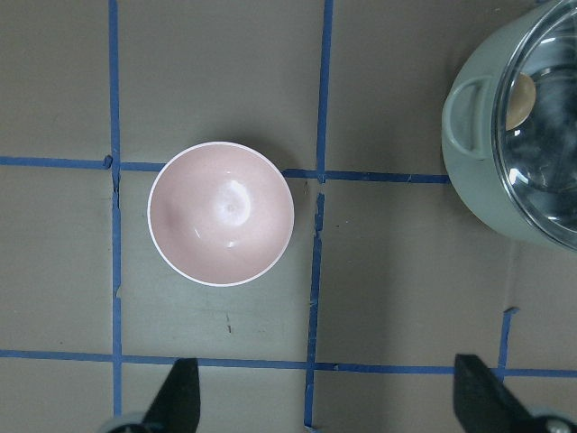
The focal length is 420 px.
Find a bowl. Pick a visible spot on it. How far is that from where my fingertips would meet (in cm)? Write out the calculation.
Where the fingertips would meet: at (323, 367), depth ≈ 16.0 cm
Bowl: at (221, 207), depth ≈ 48.8 cm
Ahead = object depth - fingertip depth = 48.8 - 16.0 = 32.8 cm
Right of the fingertips ≈ -9.5 cm
Down from the fingertips ≈ -6.7 cm
Distance = √(ahead² + right² + down²) = √(32.8² + (-9.5)² + (-6.7)²) = 34.8 cm
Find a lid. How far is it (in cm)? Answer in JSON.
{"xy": [535, 108], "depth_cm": 44.6}
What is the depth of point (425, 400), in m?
0.53
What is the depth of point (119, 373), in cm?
51.9
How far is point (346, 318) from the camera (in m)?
0.51
